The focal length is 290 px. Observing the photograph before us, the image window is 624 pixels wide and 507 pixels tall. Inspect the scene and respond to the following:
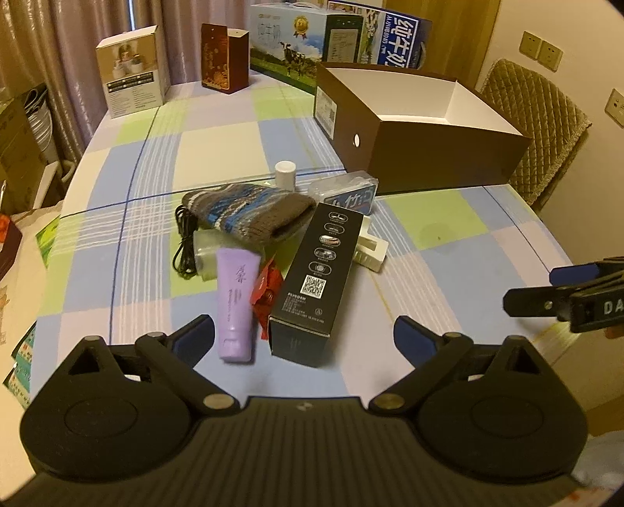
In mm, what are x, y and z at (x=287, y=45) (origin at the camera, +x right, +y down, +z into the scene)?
(-41, -478, 565)

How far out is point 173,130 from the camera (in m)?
0.481

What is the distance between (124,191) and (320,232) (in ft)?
1.054

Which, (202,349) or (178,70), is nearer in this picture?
(202,349)

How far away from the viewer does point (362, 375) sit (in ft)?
0.814

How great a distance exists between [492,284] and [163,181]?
1.588ft

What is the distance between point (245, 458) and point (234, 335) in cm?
20.1

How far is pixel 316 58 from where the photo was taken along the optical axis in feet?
1.752

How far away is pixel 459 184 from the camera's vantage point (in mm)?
432

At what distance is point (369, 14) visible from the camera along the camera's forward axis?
1.808 feet

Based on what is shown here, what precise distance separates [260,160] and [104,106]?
4.517ft

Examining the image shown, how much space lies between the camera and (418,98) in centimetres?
54.5

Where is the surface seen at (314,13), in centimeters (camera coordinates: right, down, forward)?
(1.9, -48.8, 46.1)

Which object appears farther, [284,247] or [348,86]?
[348,86]

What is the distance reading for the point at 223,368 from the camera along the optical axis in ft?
0.793

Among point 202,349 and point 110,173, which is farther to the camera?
point 110,173

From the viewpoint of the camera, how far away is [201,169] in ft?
1.356

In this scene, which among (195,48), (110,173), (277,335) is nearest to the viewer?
(277,335)

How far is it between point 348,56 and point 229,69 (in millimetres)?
276

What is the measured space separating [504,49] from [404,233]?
0.981 m

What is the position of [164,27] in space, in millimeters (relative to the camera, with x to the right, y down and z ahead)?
(-683, -1076, 985)

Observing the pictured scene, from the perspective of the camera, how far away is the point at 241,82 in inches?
23.39

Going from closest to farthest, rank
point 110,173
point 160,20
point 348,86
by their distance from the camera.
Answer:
point 110,173 → point 348,86 → point 160,20
